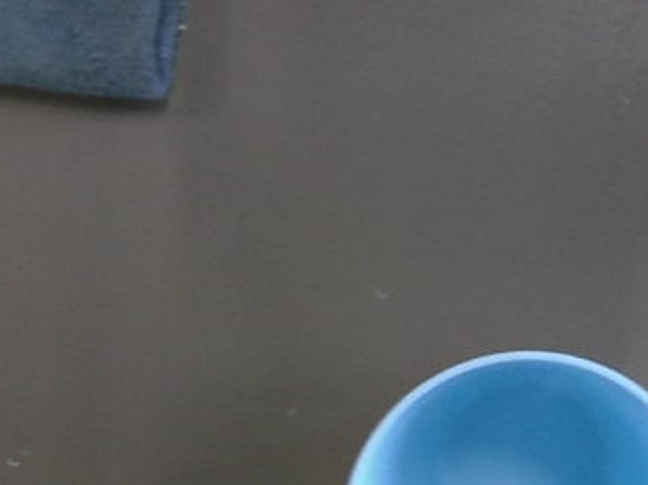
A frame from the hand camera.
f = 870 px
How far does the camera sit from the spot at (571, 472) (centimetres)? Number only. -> 25
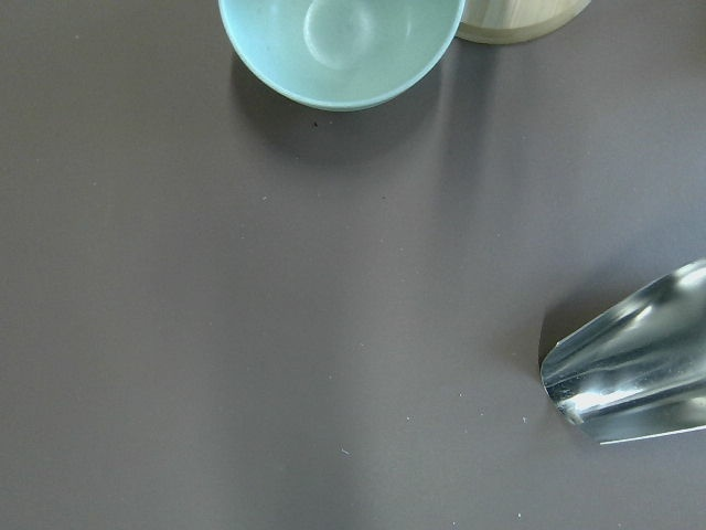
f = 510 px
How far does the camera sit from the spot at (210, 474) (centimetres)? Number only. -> 34
